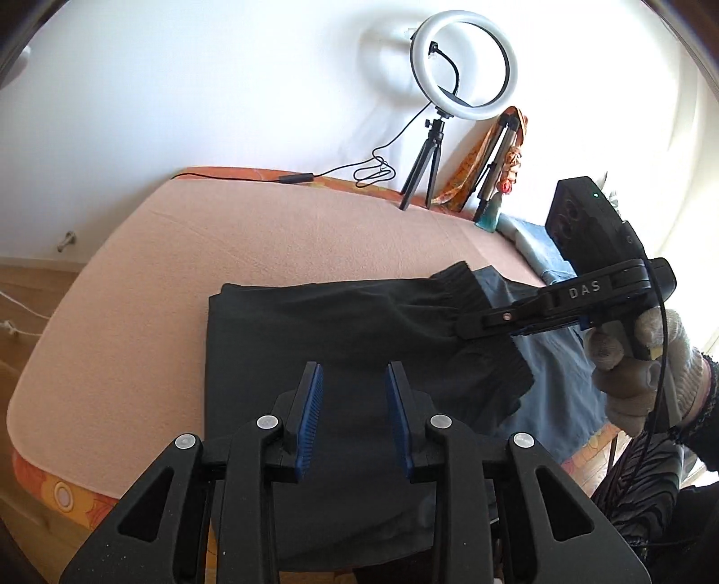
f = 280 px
distance camera the point at (140, 322)
(Unit: centimeters) Digits only.

20.1

Locate a peach-covered bed with one point.

(270, 234)

how far away is the small tripod at (435, 133) from the camera in this shot
(Unit: centimeters) Digits only.

47.4

Give the depth of the point at (178, 424) relative to the camera. (Unit: centimeters) Digits only.

15.3

